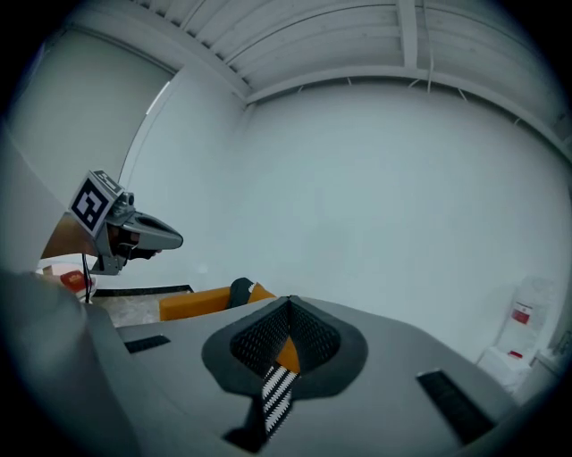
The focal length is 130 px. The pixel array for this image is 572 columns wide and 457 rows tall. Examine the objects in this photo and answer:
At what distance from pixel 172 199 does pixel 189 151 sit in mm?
535

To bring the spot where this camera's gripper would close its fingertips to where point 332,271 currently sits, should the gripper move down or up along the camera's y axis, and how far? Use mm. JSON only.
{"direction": "down", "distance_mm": 201}

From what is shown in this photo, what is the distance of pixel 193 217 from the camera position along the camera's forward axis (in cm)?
130.3

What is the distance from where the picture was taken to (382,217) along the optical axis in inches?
26.45

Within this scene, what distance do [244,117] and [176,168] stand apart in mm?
1080

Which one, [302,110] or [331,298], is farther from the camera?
[302,110]

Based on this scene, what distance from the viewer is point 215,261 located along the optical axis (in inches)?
50.43

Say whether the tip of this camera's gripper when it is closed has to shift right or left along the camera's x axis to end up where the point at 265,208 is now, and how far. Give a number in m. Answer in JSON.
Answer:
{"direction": "left", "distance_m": 0.181}

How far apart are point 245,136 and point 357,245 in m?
1.660

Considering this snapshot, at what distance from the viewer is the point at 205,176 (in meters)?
1.312

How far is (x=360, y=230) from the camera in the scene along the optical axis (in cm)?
72.5

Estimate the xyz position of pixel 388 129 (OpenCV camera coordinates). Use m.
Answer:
(0.681, -0.688, 0.672)

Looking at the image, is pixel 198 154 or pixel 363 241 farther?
pixel 198 154

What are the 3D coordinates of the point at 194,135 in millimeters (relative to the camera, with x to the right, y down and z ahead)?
(-1011, -1013, 1087)

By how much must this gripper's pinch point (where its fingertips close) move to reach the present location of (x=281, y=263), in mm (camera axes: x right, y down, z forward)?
(-50, 191, 837)

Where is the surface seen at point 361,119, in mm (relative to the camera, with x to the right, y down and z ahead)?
(544, -834, 771)

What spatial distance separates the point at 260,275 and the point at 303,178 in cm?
81.0

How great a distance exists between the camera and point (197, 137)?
1114mm

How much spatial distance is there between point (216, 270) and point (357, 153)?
5.265 ft

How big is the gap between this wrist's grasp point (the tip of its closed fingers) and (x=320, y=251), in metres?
0.751

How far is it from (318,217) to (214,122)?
1620 millimetres

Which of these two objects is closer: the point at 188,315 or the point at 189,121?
the point at 188,315

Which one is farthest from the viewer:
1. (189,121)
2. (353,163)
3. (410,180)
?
(189,121)

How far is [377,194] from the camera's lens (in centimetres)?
69.5

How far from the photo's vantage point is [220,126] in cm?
127.8

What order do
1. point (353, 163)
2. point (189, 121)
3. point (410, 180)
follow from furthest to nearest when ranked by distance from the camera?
point (189, 121), point (353, 163), point (410, 180)

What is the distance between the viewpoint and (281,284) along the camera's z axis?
91.9cm
